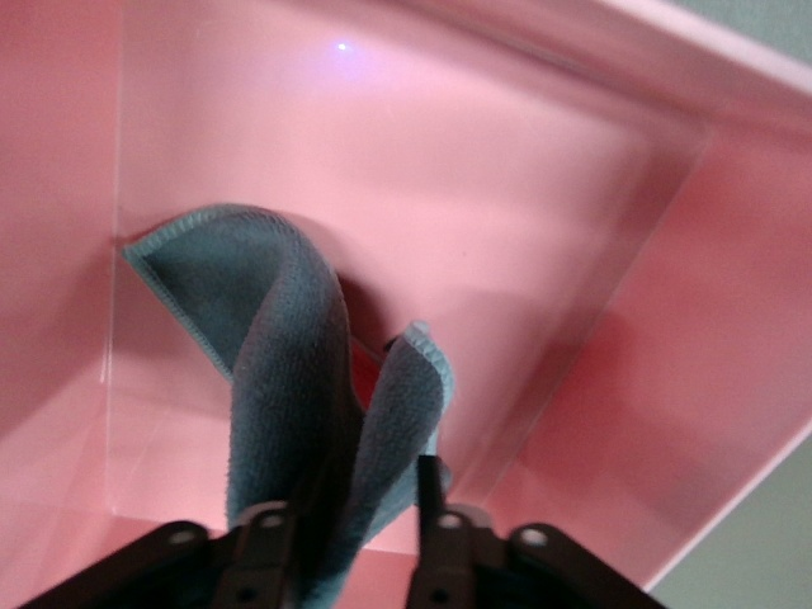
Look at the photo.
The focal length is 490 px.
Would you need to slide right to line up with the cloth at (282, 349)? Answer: No.
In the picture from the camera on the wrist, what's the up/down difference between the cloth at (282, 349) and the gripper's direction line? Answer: 0.046 m up.
